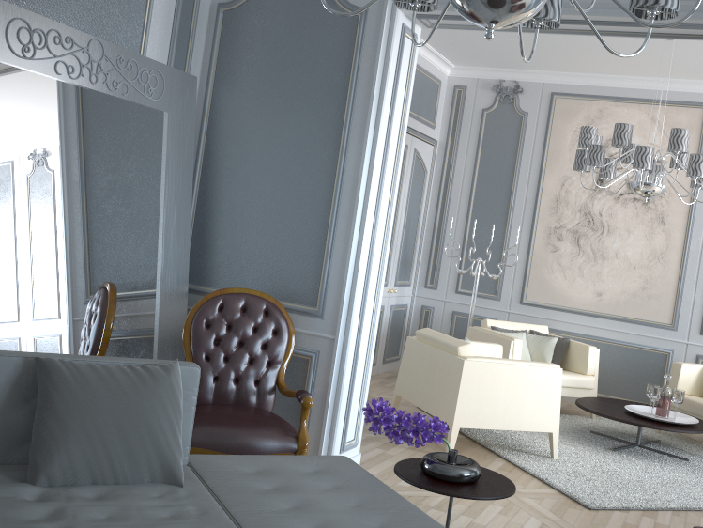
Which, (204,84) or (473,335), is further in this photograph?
(473,335)

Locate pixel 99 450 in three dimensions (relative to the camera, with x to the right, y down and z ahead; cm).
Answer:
(-69, 51, 231)

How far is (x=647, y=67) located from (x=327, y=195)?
12.0ft

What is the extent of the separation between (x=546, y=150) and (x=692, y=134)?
1.17 meters

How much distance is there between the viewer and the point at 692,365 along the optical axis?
6.00 metres

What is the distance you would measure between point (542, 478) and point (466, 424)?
1.65ft

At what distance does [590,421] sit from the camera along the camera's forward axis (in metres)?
6.16

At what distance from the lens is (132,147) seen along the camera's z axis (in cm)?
368

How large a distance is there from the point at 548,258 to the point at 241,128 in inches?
148

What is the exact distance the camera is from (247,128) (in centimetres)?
406

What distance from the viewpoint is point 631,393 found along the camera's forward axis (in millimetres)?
6748

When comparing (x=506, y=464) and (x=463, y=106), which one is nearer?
(x=506, y=464)

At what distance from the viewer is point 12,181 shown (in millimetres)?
3084

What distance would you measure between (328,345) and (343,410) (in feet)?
1.01

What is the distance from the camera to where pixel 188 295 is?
4.18m

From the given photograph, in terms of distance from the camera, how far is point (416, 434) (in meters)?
2.78

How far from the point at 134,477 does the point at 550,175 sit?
5.41m

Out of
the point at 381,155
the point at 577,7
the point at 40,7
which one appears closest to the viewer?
the point at 577,7

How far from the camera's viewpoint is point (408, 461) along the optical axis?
2909 mm

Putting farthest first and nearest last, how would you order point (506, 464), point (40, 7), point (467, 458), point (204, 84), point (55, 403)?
point (506, 464) → point (204, 84) → point (40, 7) → point (467, 458) → point (55, 403)

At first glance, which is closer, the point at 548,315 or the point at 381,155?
the point at 381,155

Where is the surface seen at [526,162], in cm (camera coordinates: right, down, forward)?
(151, -88, 715)

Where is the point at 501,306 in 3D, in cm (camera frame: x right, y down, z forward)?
(131, 37, 721)
